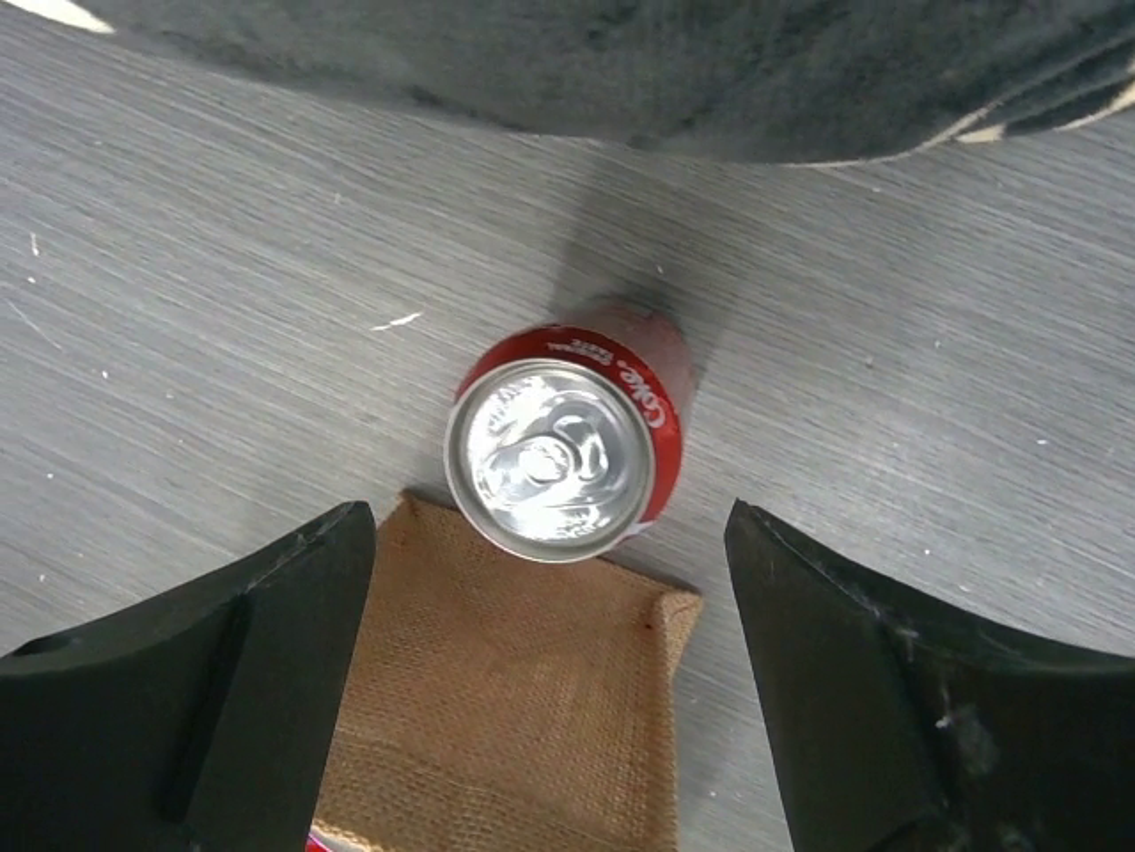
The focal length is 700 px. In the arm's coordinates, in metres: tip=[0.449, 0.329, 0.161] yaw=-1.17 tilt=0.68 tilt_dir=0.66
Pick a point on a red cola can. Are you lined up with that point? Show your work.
Red cola can: at (564, 435)
Spot straight below the gripper: (572, 482)
Gap right in the image ≈ -0.002 m
Gap up in the image ≈ 0.012 m
Image right, in the arm's axes = (cos(yaw), sin(yaw)) = (cos(-1.17), sin(-1.17)) = (0.390, -0.921)
Image up, in the arm's axes = (-sin(yaw), cos(yaw)) = (0.921, 0.390)
Move = gap right * image right + gap up * image up = -0.002 * (0.390, -0.921) + 0.012 * (0.921, 0.390) = (0.010, 0.007) m
Goal = tip + move = (0.449, 0.329) + (0.010, 0.007) = (0.459, 0.336) m
Distance to move = sqrt(0.010^2 + 0.007^2) = 0.012 m
Lined up (within 0.02 m)? 0.012 < 0.02, so yes
